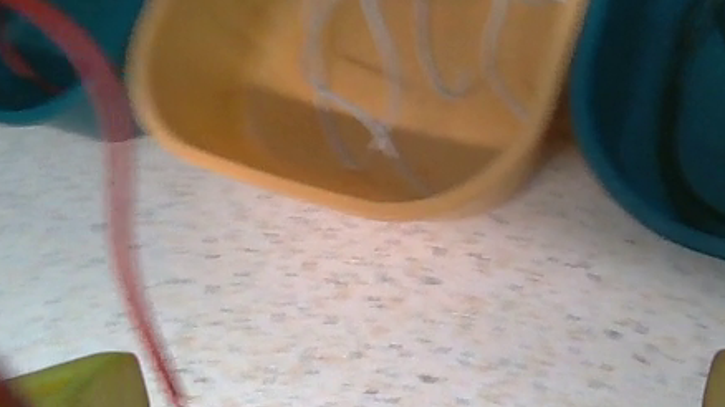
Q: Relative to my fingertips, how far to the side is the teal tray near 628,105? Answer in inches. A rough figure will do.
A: right by 3
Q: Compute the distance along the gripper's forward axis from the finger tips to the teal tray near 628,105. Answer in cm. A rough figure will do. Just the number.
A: 16
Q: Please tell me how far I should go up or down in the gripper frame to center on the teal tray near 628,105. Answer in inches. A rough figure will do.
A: down by 1
